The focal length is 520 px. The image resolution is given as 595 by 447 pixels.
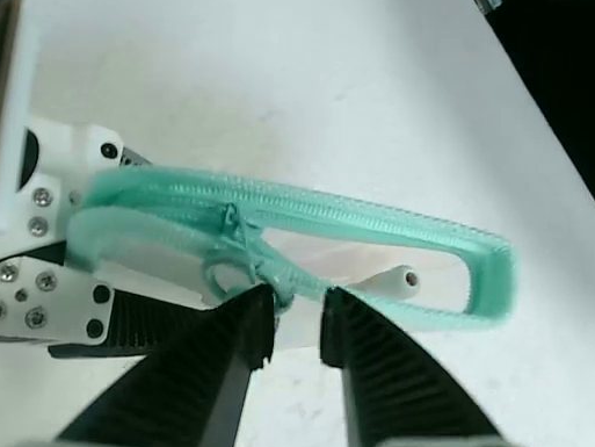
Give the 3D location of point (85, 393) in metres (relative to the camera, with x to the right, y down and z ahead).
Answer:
(-0.125, 0.100, 0.312)

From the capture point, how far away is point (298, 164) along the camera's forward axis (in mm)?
416

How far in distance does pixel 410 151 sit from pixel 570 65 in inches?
9.16

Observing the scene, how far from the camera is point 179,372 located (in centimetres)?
10.2

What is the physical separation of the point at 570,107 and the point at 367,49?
250 mm

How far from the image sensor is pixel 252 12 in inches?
17.35

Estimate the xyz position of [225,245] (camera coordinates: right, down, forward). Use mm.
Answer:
(-20, 6, 145)

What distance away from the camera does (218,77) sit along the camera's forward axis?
415 mm

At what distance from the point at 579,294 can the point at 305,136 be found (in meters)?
0.291

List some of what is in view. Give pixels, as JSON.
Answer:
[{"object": "pouch", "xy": [385, 218]}]

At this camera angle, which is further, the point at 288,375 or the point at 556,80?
the point at 556,80

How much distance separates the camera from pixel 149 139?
1.254ft

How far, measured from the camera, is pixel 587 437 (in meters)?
0.438

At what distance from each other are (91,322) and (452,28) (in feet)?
1.513

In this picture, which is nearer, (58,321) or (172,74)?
(58,321)

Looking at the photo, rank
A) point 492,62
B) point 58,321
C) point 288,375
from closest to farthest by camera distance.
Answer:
point 58,321
point 288,375
point 492,62

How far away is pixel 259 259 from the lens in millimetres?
148

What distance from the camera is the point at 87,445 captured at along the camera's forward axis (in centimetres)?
8.2
